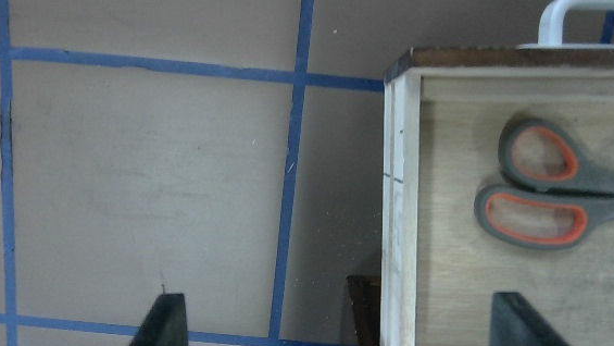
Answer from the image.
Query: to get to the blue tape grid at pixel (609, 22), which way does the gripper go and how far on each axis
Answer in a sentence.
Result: It needs 22.4 centimeters to the right, 10.5 centimeters up and 27.2 centimeters forward.
